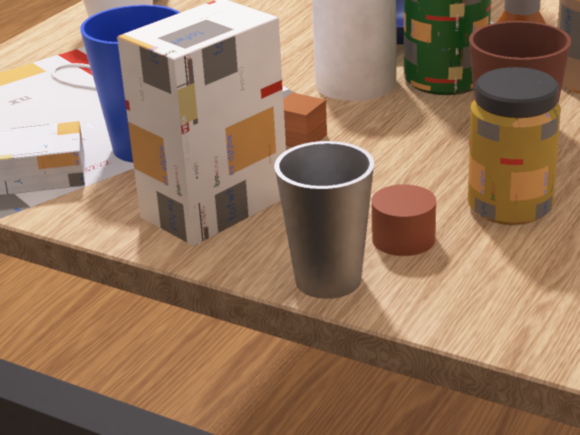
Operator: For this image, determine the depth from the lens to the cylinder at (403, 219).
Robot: 0.858 meters.
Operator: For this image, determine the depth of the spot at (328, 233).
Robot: 0.796 meters.
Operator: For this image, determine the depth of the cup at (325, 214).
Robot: 0.787 meters.
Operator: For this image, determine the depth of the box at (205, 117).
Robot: 0.861 meters.
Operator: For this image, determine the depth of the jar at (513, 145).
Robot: 0.863 meters.
